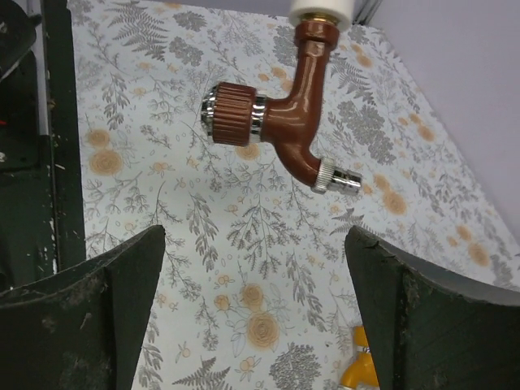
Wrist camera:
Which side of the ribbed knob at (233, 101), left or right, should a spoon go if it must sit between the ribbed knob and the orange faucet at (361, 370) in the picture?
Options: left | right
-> right
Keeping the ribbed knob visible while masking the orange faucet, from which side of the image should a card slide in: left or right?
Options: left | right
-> right
